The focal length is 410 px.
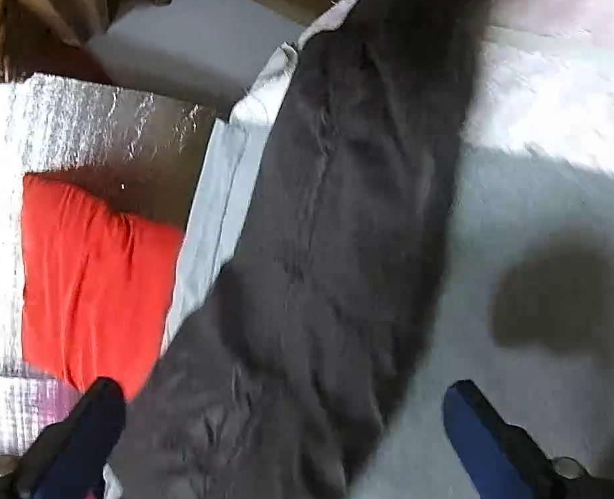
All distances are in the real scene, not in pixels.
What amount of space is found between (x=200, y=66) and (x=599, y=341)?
769 mm

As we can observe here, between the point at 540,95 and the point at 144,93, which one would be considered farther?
the point at 144,93

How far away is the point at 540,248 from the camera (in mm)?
110

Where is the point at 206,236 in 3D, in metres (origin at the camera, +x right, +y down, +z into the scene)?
(-0.095, -0.012, 0.384)

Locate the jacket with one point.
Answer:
[325,260]

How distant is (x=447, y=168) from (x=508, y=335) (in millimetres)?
66

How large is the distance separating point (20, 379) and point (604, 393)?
3.341 ft

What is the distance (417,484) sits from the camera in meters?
0.130

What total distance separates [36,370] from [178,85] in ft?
2.280

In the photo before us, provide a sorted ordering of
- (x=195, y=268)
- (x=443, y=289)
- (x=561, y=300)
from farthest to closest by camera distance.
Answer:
(x=195, y=268) → (x=443, y=289) → (x=561, y=300)

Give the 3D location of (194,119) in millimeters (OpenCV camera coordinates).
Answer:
(-211, -249, 734)

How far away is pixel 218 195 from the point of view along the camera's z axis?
0.373 m

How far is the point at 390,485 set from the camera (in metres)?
0.141

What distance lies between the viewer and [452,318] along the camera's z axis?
5.26 inches

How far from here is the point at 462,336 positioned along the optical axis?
0.129 meters

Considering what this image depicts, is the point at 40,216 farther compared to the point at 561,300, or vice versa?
the point at 40,216

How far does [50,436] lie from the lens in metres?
0.070

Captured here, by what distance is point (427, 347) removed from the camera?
0.470 ft
